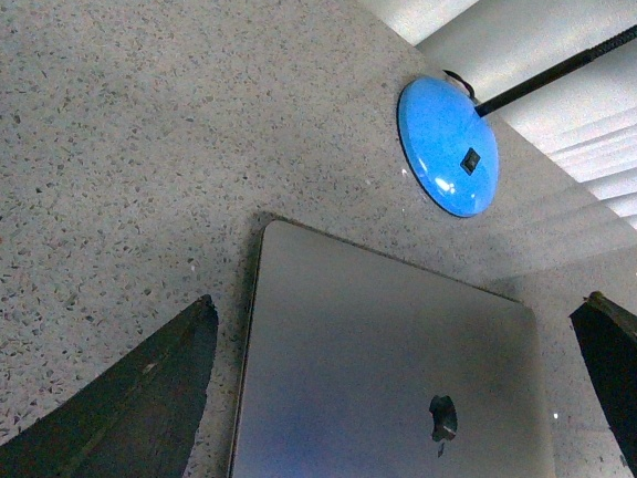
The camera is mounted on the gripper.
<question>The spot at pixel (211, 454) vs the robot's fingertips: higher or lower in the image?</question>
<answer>The spot at pixel (211, 454) is lower in the image.</answer>
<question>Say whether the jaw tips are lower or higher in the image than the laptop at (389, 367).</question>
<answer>In the image, the jaw tips appear higher than the laptop at (389, 367).</answer>
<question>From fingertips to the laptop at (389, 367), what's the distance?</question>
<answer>About 19.1 centimeters straight-line.</answer>
